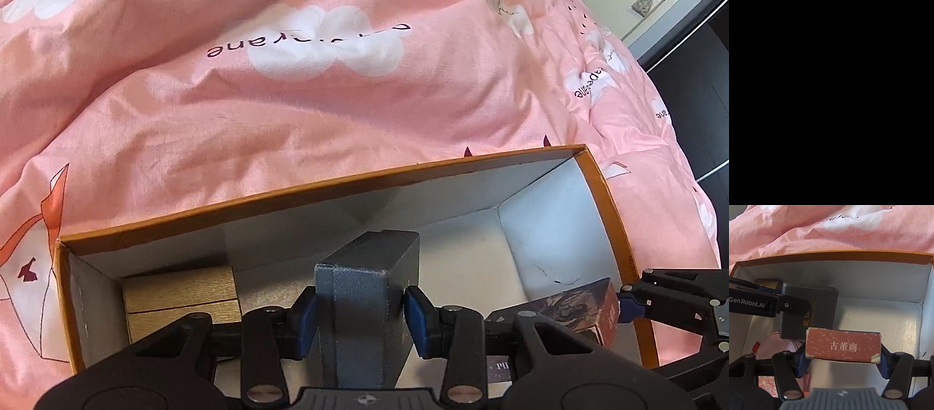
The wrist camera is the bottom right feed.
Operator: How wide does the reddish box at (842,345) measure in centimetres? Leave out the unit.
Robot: 2.0
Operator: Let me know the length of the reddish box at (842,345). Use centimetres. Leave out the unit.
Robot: 4.8
